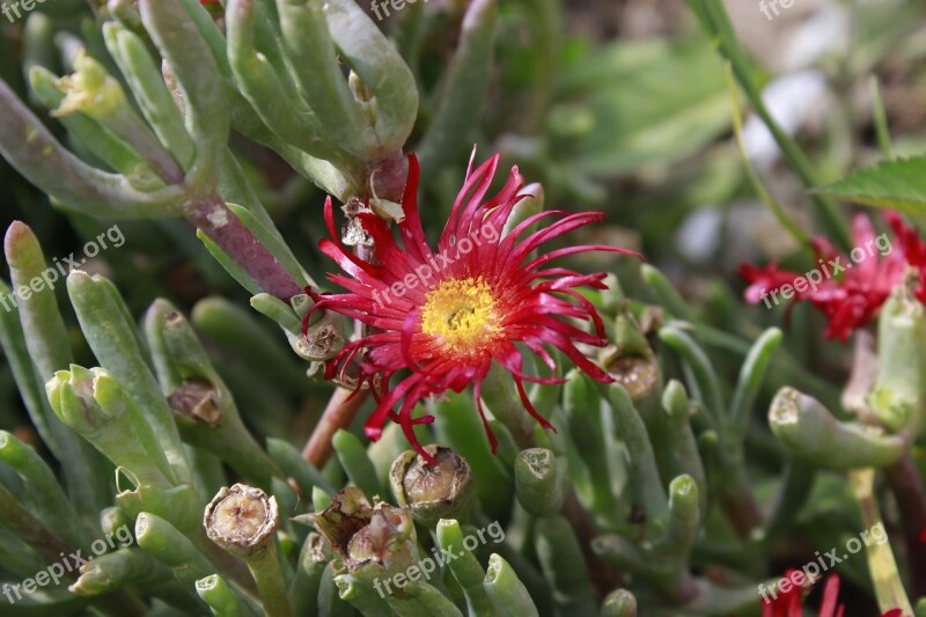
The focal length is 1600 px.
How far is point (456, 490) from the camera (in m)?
0.187
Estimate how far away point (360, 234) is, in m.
0.188
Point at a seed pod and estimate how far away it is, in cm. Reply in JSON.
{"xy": [432, 484], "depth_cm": 18.8}
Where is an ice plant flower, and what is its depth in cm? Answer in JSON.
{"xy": [458, 300], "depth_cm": 19.2}
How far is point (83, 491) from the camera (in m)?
0.214
